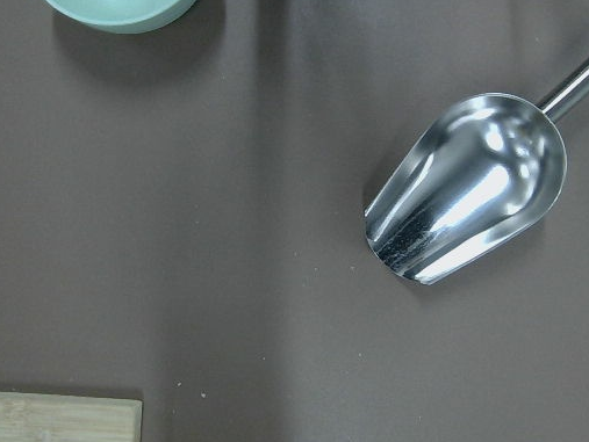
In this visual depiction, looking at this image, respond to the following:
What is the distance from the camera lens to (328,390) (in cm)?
39.3

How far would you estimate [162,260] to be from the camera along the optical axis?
408mm

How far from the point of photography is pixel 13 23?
1.411 ft

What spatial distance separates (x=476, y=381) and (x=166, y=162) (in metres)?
0.28

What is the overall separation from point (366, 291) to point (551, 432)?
0.542ft

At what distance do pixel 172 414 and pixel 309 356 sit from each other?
0.355 feet

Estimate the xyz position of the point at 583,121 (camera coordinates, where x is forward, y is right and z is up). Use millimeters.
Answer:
(393, 218, 75)

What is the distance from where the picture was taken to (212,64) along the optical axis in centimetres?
41.7

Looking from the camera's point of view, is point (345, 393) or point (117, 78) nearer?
point (345, 393)

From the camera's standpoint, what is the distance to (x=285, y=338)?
1.304ft

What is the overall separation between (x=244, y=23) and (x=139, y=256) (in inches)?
7.73

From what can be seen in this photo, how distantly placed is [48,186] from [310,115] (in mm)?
207

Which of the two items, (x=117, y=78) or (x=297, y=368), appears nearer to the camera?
(x=297, y=368)

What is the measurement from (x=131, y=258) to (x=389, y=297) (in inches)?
7.66

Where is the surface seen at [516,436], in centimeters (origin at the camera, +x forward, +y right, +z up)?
(38.1, 15.9, -15.5)

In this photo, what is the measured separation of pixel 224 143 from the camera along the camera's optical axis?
16.19 inches

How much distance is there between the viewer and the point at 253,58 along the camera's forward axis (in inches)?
16.33

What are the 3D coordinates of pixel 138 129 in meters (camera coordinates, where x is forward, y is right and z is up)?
(0.417, -0.119, 0.070)

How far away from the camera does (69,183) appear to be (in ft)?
1.37

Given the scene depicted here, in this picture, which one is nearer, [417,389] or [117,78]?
[417,389]

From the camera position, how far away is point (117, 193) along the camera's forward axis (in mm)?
414
